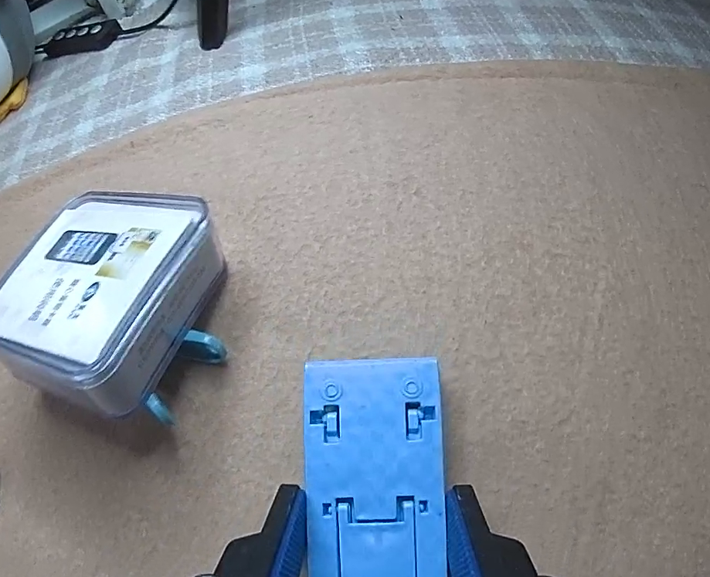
the point at (x=310, y=395) z distance from camera (metres)	0.126
the blue phone stand near (x=372, y=459) z distance from camera (metres)	0.117
the tan mat near (x=643, y=304) z distance from camera (metres)	0.139
the point at (x=483, y=473) z distance from camera (metres)	0.123
the point at (x=220, y=63) z distance from camera (metres)	0.219
the point at (x=201, y=139) z distance from camera (metres)	0.193
the point at (x=564, y=561) depth value (metres)	0.109
